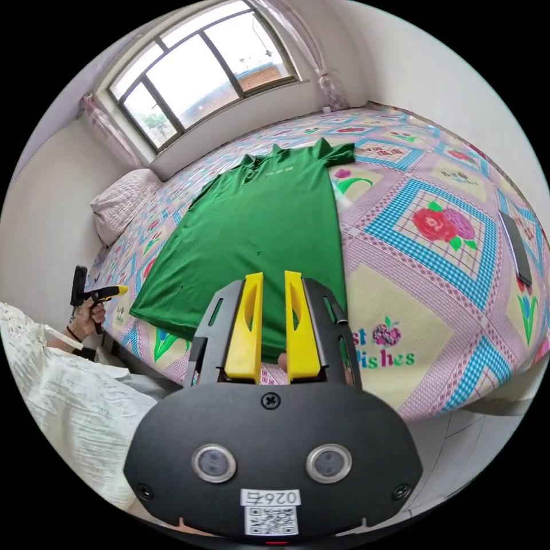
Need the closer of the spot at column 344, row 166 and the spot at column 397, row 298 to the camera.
spot at column 397, row 298

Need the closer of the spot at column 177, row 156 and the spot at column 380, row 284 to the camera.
spot at column 380, row 284

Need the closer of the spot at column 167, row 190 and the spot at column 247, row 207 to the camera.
spot at column 247, row 207

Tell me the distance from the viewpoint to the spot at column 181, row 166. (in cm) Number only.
196.1

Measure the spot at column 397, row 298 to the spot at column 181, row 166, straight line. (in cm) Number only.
305.2

